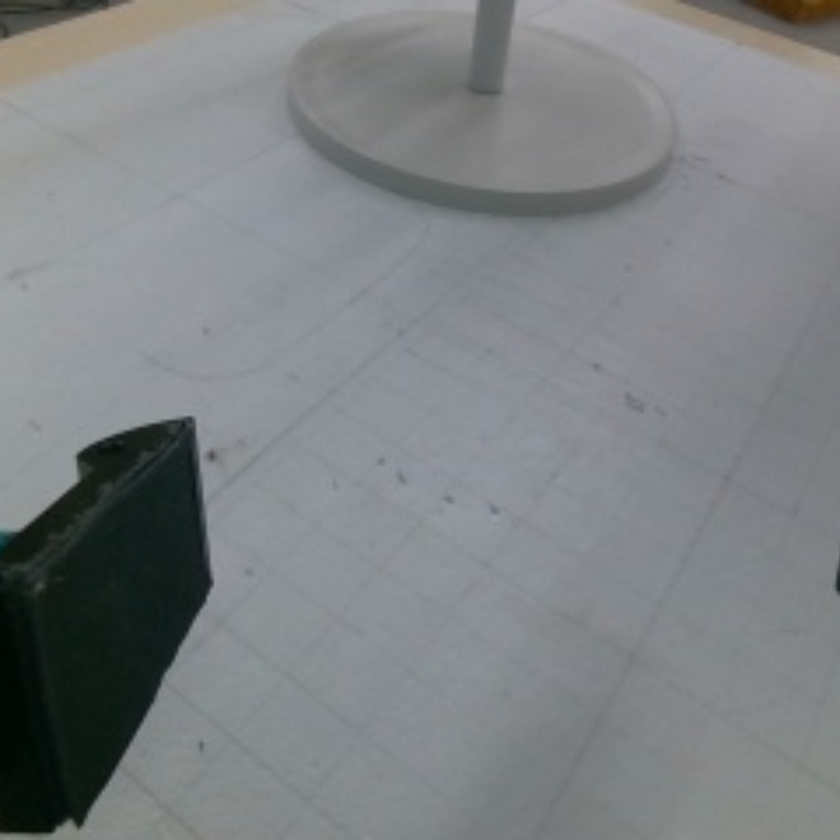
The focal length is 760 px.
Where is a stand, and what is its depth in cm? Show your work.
Position in the image: (477, 106)
Endpoints: (288, 108), (670, 108)
Size in pixels = 670 - 288 = 382 px
Real size ≈ 20.5 cm
Distance = focal length × real size / size in pixels = 760 × 20.5 / 382 = 40.8 cm
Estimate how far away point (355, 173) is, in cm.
35.0
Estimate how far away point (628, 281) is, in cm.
32.2
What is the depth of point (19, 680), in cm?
6.1
